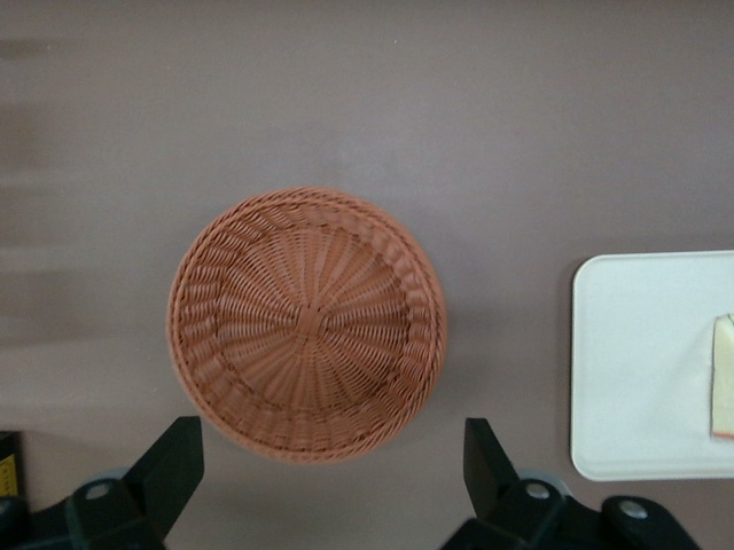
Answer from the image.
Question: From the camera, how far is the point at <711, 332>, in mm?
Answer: About 504 millimeters.

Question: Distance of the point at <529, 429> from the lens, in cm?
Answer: About 52.3 centimeters.

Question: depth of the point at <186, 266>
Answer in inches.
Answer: About 18.1 inches.

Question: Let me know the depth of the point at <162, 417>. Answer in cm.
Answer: About 53.5 centimeters.

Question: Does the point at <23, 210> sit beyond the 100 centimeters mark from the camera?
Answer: No.

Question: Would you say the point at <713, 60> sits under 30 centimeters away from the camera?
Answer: No.

